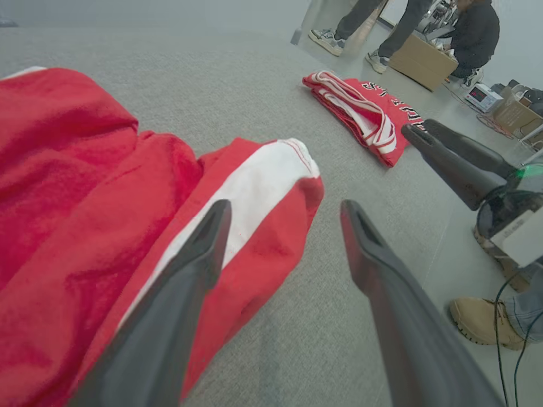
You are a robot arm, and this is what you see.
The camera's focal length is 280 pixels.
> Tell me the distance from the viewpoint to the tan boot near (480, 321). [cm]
Roughly 69.8cm.
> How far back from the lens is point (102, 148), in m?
Roughly 0.158m.
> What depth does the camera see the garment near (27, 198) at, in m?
Roughly 0.123m.
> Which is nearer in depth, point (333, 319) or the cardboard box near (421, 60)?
Point (333, 319).
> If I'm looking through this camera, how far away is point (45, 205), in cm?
Roughly 12.7cm.
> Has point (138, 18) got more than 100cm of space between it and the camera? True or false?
False.
